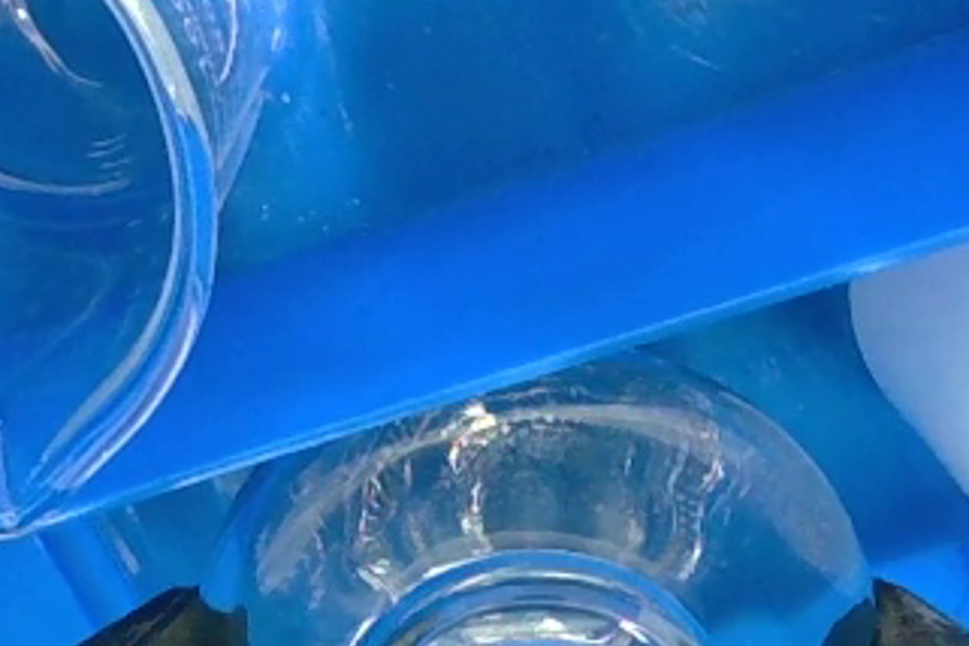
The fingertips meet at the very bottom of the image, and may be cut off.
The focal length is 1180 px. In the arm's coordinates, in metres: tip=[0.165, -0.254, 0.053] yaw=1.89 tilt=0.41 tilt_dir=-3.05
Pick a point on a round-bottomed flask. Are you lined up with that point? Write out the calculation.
Round-bottomed flask: at (544, 608)
Where the gripper would land: (536, 618)
Gap right in the picture ~ -0.001 m
Gap up in the picture ~ 0.022 m
Picture right, in the arm's axes = (cos(yaw), sin(yaw)) = (cos(1.89), sin(1.89)) = (-0.314, 0.949)
Picture up, in the arm's axes = (-sin(yaw), cos(yaw)) = (-0.949, -0.314)
Move = gap right * picture right + gap up * picture up = -0.001 * (-0.314, 0.949) + 0.022 * (-0.949, -0.314) = (-0.021, -0.008) m
Target = tip + move = (0.165, -0.254) + (-0.021, -0.008) = (0.144, -0.262) m
Length of the move = sqrt((-0.021)**2 + (-0.008)**2) = 0.022 m
Lined up (within 0.02 m)? 0.022 >= 0.02, so no
